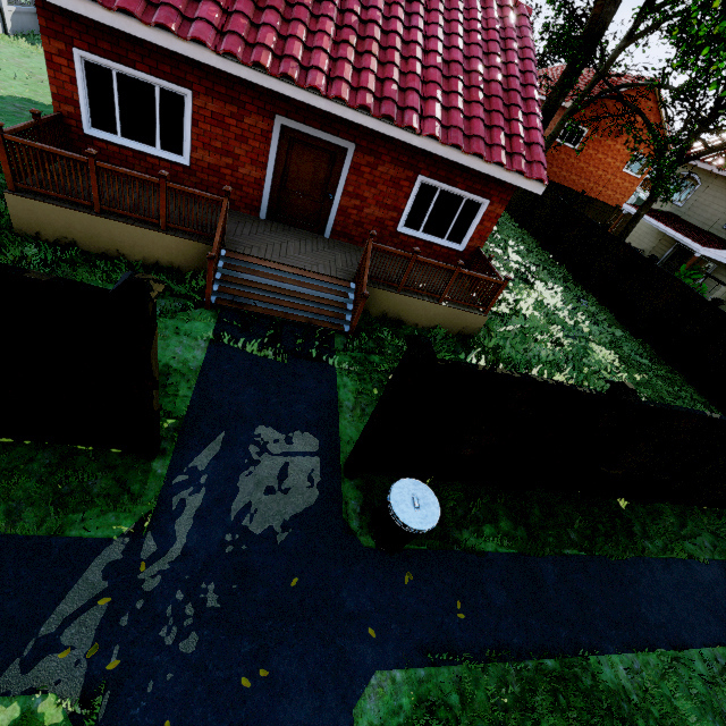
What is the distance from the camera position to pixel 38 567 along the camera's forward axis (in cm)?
354

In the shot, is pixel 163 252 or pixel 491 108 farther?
pixel 491 108

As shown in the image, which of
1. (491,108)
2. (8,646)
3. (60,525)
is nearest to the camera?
(8,646)

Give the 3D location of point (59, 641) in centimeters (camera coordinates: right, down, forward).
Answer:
(-270, 248, 323)

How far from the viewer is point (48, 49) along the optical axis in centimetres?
659

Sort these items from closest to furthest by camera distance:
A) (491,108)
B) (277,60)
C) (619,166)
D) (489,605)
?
(489,605) → (277,60) → (491,108) → (619,166)

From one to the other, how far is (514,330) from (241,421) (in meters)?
8.08

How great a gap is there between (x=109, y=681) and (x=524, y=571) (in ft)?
16.5

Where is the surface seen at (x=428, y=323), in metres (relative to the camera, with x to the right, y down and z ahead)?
(1.64, -0.98, 9.13)

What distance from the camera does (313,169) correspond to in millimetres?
8391

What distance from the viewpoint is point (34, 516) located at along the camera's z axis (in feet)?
12.3

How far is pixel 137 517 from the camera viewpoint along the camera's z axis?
4133 millimetres

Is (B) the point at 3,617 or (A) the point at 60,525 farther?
(A) the point at 60,525

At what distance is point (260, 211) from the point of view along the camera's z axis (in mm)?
8844

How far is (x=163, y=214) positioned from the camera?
270 inches

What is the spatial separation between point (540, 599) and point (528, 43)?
42.0ft

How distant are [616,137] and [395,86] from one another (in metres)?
30.9

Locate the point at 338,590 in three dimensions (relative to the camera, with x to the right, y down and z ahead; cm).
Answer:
(-29, 268, 428)

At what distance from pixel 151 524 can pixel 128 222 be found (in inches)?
221

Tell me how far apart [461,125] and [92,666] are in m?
10.1

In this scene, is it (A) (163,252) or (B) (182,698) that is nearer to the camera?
(B) (182,698)

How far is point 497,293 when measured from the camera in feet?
28.8

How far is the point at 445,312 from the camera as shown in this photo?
352 inches
